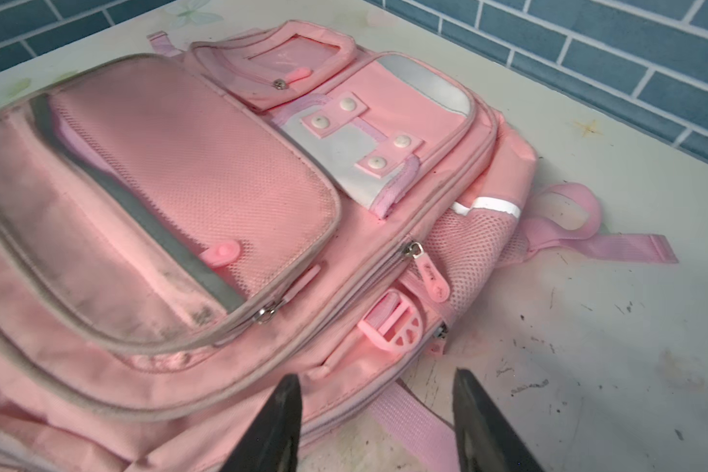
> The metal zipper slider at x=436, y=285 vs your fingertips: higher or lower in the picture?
Higher.
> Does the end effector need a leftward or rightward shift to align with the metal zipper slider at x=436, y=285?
Right.
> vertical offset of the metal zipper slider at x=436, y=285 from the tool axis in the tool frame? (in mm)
Down: 52 millimeters.
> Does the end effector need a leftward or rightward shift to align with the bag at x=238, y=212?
Left.
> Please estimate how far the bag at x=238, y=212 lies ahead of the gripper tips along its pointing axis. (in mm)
118 millimeters.
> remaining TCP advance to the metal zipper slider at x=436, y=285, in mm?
102 millimeters.
